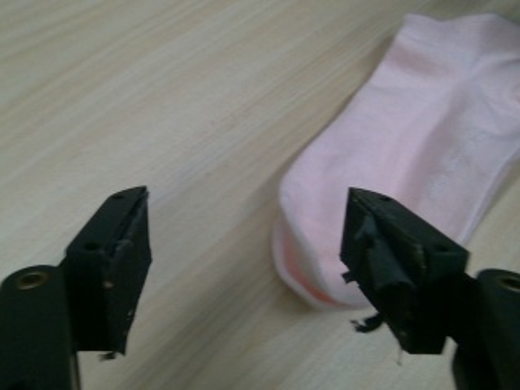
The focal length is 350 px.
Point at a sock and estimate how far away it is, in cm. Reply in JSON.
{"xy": [454, 109], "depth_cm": 17.6}
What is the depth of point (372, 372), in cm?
13.5
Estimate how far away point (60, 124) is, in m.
0.169
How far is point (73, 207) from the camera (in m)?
0.153
